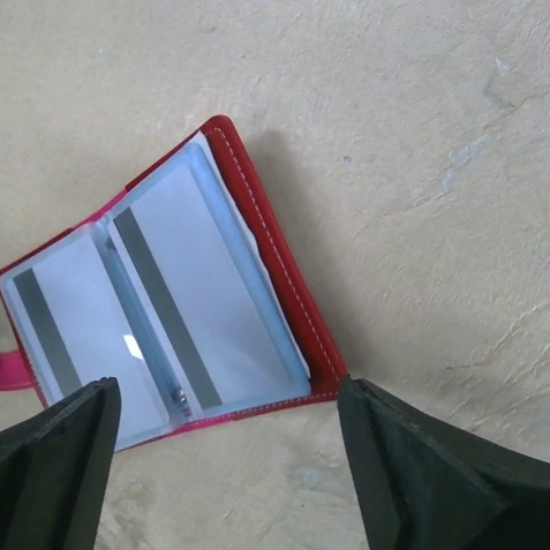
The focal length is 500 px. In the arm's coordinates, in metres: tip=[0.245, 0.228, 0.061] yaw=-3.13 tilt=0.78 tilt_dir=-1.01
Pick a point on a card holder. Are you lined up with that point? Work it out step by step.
Card holder: pixel (289, 285)
Going straight down, the gripper lands at: (275, 370)
Error right in the picture ~ 0.005 m
Error up in the picture ~ 0.031 m
Picture right, in the arm's axes = (cos(yaw), sin(yaw)) = (cos(-3.13), sin(-3.13)) = (-1.000, -0.012)
Picture up, in the arm's axes = (-sin(yaw), cos(yaw)) = (0.012, -1.000)
Move = error right * picture right + error up * picture up = 0.005 * (-1.000, -0.012) + 0.031 * (0.012, -1.000) = (-0.005, -0.031) m
Target = tip + move = (0.245, 0.228) + (-0.005, -0.031) = (0.240, 0.197) m
Distance to move = sqrt((-0.005)**2 + (-0.031)**2) = 0.031 m
Lined up (within 0.02 m)? 0.031 >= 0.02, so no
